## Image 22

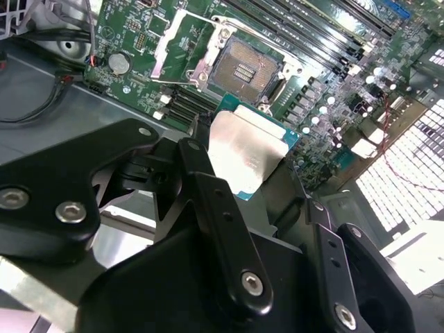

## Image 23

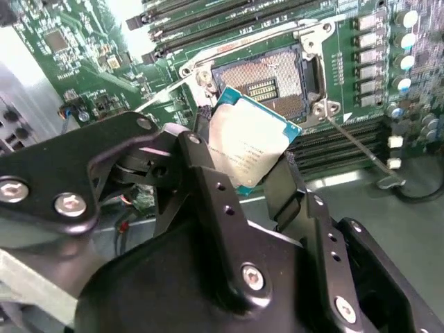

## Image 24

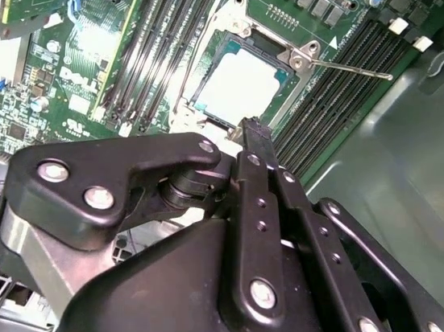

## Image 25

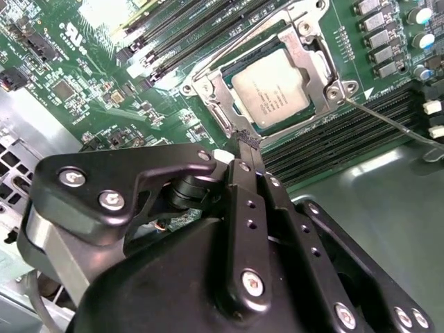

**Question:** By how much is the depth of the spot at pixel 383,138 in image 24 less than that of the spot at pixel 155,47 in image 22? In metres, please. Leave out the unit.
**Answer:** 0.054

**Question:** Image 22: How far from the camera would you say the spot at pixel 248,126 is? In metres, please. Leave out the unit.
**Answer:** 0.142

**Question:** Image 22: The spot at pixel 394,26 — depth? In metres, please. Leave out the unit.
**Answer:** 0.249

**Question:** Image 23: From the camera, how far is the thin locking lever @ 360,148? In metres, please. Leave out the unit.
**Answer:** 0.214

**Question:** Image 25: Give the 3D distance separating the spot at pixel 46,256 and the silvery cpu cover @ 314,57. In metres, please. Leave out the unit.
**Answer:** 0.158

